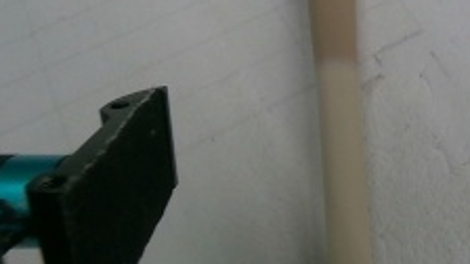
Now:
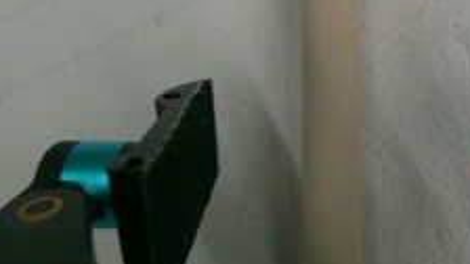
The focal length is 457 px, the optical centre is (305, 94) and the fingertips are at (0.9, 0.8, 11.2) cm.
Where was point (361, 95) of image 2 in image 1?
[366, 189]
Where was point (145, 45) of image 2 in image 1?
[202, 157]
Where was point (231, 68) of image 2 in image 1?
[269, 172]
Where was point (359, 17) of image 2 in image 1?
[362, 132]
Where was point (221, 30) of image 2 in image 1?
[259, 145]
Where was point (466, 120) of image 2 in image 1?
[448, 207]
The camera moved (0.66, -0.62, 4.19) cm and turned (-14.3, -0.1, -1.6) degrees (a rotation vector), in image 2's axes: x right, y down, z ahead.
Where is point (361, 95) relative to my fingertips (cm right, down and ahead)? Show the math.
In image 1: (366, 189)
Lens distortion: small, but there's too little parallax to triangulate reliably
Estimated depth ≈ 12.1 cm
Right of the camera = (x - centre x) * depth / focal length = (361 - 305) * 12.1 / 457 = 1.5 cm
Down from the camera = (y - centre y) * depth / focal length = (95 - 94) * 12.1 / 457 = 0.0 cm
Offset = (right, down, depth) - fingertips = (1.5, 0.0, 12.1) - (0.9, 0.8, 11.2) = (0.6, -0.8, 0.9) cm
Is that point where the fingertips would close? maybe
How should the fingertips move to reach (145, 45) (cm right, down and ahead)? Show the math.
In image 1: (202, 157)
Lens distortion: small
With the camera's turn undone = (202, 157) rotated by (14.3, 0.1, 1.6) degrees = (203, 39)
Parallax in x = 203 - 145 = 58 px
Pixels from centre = 203 - 305 = -102 px
Depth = (focal length * move right - pixels from centre * move ahead) / parallax = (457 * 0.66 - (-102) * 4.19) / 58 = (301.62 - (-427.38)) / 58 = 729 / 58 = 12.6 cm
Right of the camera = (x - centre x) * depth / focal length = (145 - 305) * 12.6 / 457 = -4.4 cm
Down from the camera = (y - centre y) * depth / focal length = (45 - 94) * 12.6 / 457 = -1.4 cm
Offset = (right, down, depth) - fingertips = (-4.4, -1.4, 12.6) - (0.9, 0.8, 11.2) = (-5.3, -2.2, 1.4) cm
Is that point where the fingertips would close? no
